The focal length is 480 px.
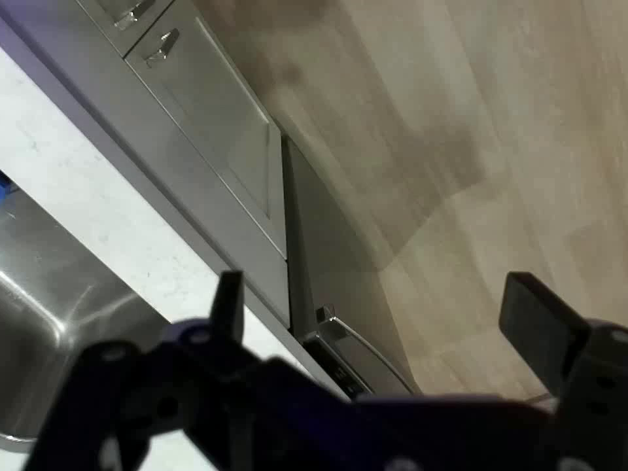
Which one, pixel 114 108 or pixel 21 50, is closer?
pixel 21 50

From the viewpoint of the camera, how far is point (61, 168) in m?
0.462

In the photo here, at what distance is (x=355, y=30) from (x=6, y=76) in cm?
109.0

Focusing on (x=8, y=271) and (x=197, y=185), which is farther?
(x=8, y=271)

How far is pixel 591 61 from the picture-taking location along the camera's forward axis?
57.08 inches

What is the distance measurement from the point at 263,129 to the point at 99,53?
2.309 ft

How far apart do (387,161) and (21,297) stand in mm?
1119

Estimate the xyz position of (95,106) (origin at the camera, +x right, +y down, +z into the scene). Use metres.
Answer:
(-0.235, -0.139, 0.502)

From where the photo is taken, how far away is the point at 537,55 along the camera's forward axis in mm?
1425

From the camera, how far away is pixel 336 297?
892 millimetres

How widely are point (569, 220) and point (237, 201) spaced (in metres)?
1.432

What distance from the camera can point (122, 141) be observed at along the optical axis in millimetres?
517

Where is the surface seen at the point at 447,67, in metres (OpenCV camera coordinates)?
(0.384, -0.487, 1.420)

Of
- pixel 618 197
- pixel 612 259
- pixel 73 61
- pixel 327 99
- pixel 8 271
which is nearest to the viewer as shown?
pixel 73 61

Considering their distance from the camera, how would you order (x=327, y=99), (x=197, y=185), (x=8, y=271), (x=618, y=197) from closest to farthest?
(x=197, y=185) → (x=8, y=271) → (x=327, y=99) → (x=618, y=197)

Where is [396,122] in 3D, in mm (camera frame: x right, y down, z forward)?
(251, -350, 1503)

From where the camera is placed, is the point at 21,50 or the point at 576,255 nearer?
the point at 21,50

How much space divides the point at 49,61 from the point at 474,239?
5.185ft

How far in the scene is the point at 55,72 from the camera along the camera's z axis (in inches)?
18.27

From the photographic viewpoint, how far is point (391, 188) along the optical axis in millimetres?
1635

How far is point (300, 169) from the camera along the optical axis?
137.5 centimetres

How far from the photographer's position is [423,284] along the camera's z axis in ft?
6.244

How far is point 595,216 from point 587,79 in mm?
524
